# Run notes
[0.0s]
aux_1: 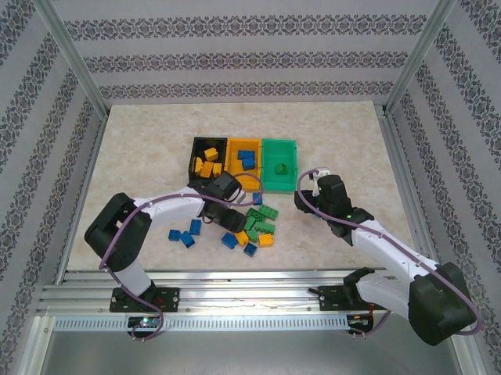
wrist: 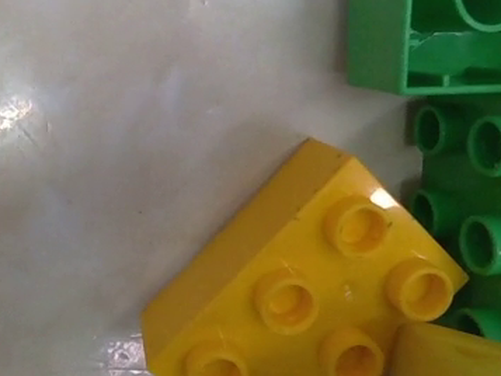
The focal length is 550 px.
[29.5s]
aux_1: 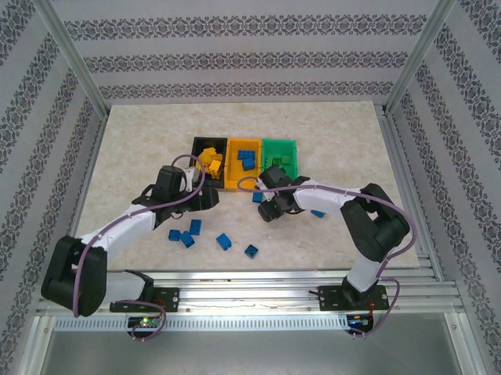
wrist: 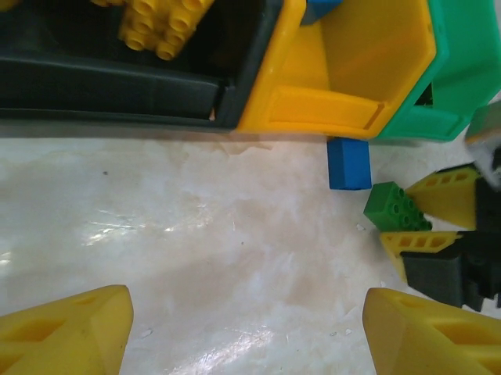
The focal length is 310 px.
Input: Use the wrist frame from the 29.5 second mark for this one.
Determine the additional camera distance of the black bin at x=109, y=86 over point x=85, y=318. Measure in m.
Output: 0.051 meters
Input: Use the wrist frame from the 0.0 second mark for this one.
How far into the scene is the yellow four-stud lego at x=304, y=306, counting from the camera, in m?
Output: 0.091 meters
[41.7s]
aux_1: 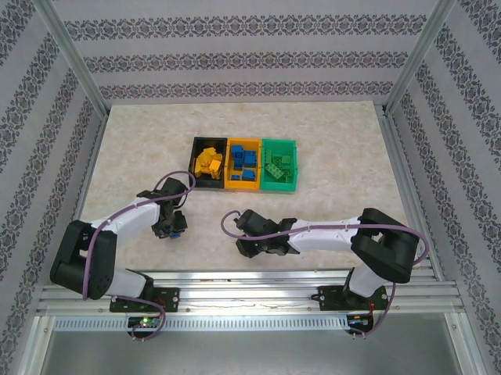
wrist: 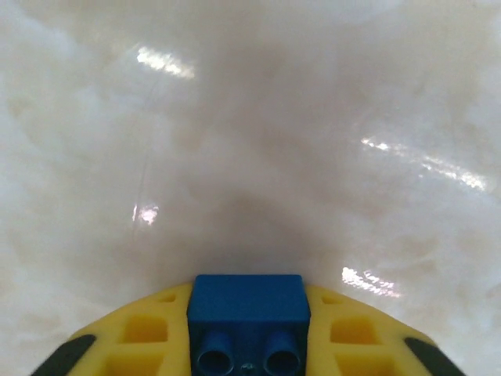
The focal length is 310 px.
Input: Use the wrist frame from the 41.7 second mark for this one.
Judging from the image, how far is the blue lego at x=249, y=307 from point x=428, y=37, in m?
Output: 0.077 meters
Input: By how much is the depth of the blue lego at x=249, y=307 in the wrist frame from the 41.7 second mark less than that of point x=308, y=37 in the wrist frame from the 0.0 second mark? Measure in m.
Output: 0.025 meters
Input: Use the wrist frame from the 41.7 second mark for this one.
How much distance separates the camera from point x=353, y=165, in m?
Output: 0.080 meters
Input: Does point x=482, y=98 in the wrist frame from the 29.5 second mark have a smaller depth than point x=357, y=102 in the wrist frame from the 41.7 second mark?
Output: no
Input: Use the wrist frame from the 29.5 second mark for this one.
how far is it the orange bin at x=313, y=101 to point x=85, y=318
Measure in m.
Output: 0.153 meters
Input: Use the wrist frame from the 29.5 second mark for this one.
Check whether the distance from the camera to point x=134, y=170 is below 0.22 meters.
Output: yes
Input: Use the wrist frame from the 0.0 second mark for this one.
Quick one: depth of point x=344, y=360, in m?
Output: 0.097 meters
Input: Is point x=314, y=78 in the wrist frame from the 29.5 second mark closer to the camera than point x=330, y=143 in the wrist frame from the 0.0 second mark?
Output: no
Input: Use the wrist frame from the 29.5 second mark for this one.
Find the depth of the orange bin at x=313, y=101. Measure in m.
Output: 0.177 meters
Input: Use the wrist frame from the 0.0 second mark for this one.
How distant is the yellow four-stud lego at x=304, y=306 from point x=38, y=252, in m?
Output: 0.048 meters
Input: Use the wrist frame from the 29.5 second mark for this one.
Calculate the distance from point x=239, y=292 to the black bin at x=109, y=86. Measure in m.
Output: 0.133 meters
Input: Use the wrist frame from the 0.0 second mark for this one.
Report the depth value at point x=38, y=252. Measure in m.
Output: 0.098 meters
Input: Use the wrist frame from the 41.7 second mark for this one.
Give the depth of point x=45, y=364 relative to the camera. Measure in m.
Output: 0.055 meters
